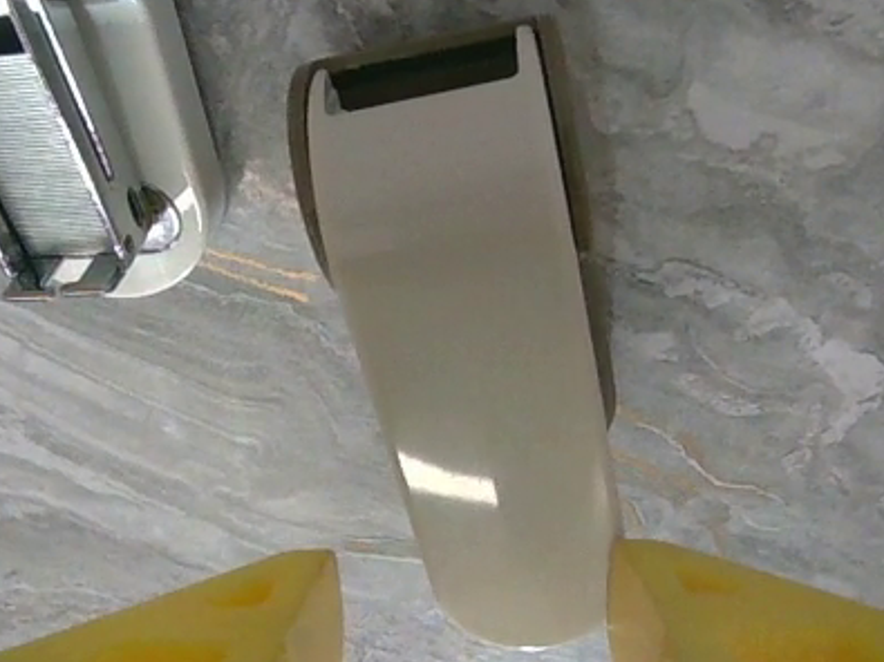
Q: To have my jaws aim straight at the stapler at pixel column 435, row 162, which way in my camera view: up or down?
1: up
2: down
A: 1
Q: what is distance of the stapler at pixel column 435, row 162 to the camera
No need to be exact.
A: 3 inches.
